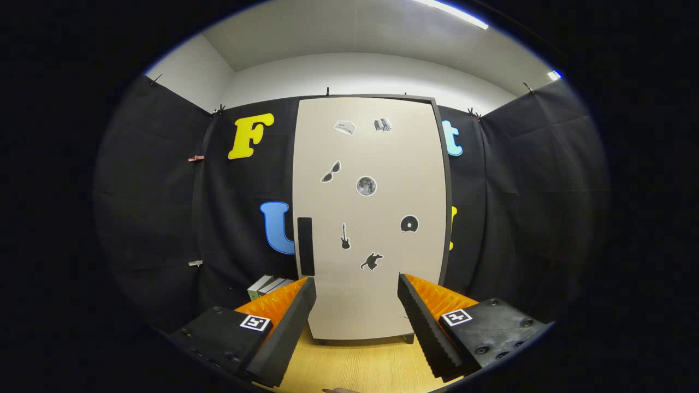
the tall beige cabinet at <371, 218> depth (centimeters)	34.2
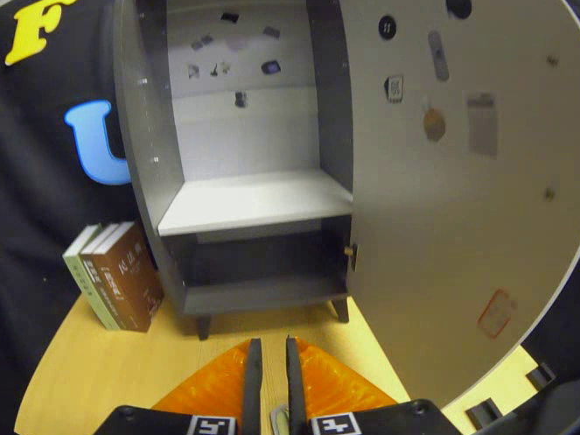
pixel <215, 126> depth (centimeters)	64.5
